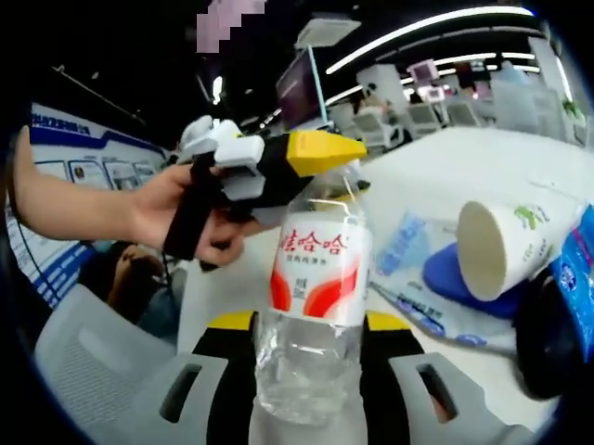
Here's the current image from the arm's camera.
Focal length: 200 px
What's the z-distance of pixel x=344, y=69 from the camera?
390.2 centimetres, roughly.
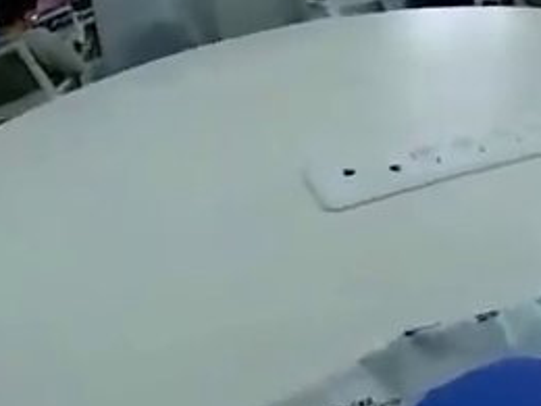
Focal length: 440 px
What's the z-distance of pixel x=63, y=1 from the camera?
267.6 centimetres, roughly.
